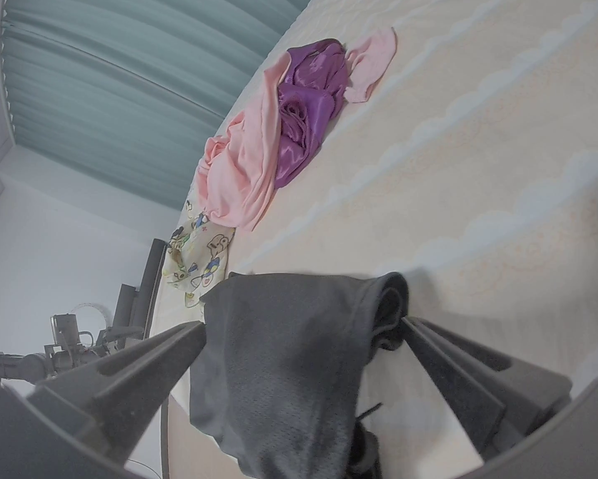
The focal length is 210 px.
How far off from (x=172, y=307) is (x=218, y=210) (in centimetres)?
52.1

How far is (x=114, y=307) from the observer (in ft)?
6.560

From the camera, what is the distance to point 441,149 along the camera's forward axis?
4.33 inches

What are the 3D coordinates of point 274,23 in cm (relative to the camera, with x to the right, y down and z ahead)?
(-14.9, -132.9, 93.9)

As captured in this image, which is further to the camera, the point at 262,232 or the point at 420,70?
the point at 262,232

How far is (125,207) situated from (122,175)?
40.5 cm

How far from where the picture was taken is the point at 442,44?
0.371 feet

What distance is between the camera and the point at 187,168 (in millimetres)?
2012

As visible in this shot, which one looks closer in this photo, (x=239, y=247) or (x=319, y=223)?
(x=319, y=223)

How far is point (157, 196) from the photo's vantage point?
236.4 centimetres

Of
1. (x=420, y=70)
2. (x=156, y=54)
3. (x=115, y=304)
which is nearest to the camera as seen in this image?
(x=420, y=70)

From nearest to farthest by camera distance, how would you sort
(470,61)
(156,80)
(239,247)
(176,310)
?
(470,61) < (239,247) < (176,310) < (156,80)

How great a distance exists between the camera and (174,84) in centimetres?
123.5

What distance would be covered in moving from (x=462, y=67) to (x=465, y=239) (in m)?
0.125

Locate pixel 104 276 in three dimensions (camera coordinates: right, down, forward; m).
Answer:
(-2.305, 0.496, 2.011)

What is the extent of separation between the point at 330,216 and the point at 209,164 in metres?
0.289

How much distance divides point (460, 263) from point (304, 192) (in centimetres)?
15.8

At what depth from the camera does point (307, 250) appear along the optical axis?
189 millimetres

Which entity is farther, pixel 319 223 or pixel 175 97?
pixel 175 97

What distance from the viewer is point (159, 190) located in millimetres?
2276

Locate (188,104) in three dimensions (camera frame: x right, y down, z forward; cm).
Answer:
(-89.2, -106.2, 139.9)

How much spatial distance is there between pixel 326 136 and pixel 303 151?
2.9 cm

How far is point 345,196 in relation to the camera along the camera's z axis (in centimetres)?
16.8
